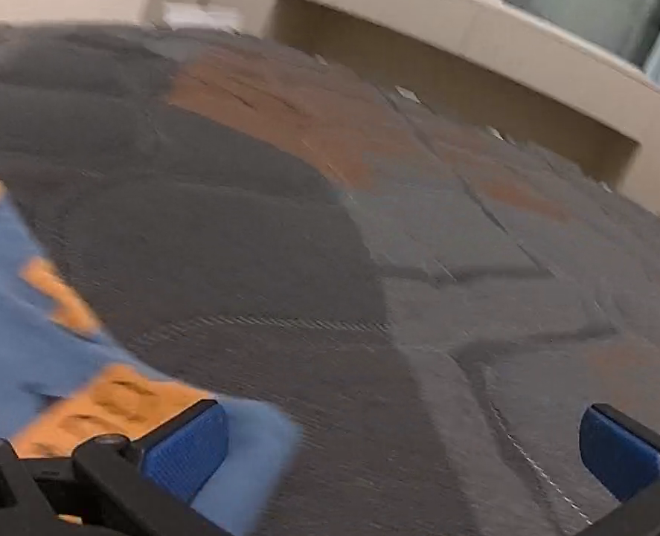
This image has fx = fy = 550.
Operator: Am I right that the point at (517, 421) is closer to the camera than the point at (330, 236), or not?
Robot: Yes
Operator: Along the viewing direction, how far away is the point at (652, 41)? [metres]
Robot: In camera coordinates, the point at (652, 41) has a depth of 2.063 m.
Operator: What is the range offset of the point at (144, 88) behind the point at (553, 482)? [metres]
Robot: From the viewpoint, the point at (144, 88) is farther than the point at (553, 482) by approximately 0.336 m.
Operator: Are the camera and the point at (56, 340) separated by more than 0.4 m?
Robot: No
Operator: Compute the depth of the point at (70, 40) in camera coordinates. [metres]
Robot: The point at (70, 40) sits 0.658 m from the camera.
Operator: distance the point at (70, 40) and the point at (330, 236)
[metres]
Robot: The Euclidean distance from the point at (70, 40) to the point at (330, 236) measures 0.549 m.
